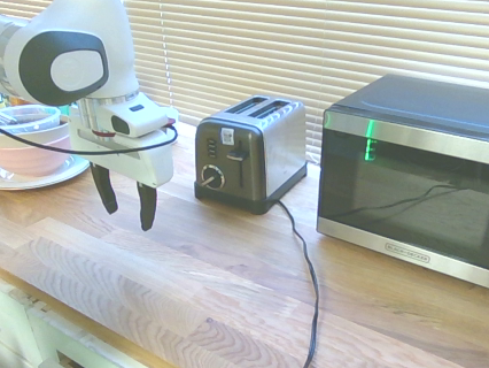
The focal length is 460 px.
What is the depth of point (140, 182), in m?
0.676
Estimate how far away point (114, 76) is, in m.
0.599
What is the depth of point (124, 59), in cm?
59.9
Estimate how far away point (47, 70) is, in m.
0.505
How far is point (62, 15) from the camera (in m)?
0.528
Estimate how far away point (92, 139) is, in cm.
69.2
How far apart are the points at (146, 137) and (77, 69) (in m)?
0.123
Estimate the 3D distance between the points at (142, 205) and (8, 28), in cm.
28.6
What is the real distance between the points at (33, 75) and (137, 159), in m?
0.176
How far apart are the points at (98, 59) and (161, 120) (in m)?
0.113
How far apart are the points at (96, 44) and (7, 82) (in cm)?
11.0
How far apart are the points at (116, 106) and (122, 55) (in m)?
0.066
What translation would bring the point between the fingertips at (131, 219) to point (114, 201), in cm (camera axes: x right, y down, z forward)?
-3.2, -2.9, 1.1
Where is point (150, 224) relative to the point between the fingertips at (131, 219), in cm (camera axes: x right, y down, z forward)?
4.0, 0.9, -2.7
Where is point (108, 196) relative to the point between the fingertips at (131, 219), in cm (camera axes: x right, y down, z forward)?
-3.7, -3.8, -0.3
